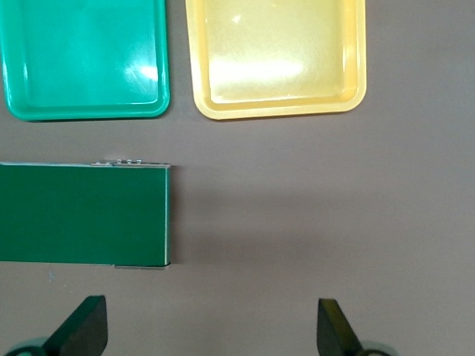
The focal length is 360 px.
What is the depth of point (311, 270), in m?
0.62
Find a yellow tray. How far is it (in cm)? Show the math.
Position in the image: (277, 17)
Opposite edges: (189, 36), (365, 32)
Size in the image = √((365 − 189)² + (36 − 32)²) = 176 px
Physical size ≈ 26.6 cm
Distance = focal length × physical size / size in the image = 360 × 26.6 / 176 = 54.4 cm
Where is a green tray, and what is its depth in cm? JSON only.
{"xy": [81, 14], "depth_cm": 55.4}
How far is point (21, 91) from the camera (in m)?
0.56
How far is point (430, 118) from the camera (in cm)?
58.0
